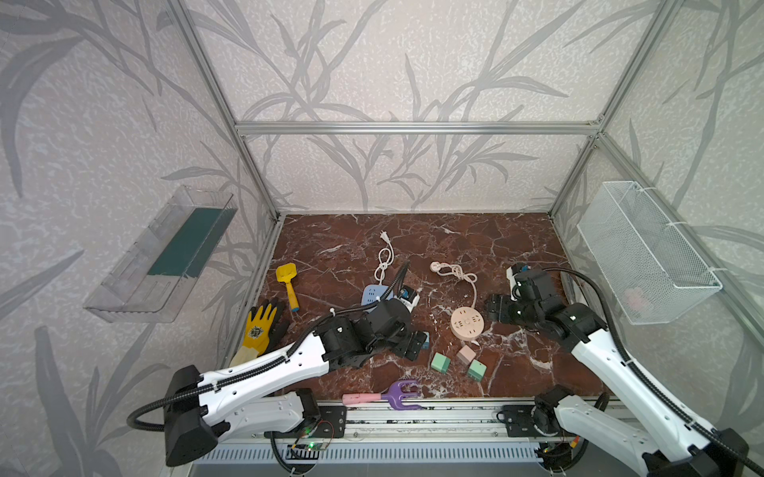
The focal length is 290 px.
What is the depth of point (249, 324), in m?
0.91
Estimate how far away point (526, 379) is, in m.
0.82
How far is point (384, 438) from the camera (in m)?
0.74
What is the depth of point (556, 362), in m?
0.86
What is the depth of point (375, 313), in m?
0.55
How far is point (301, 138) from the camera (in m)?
1.02
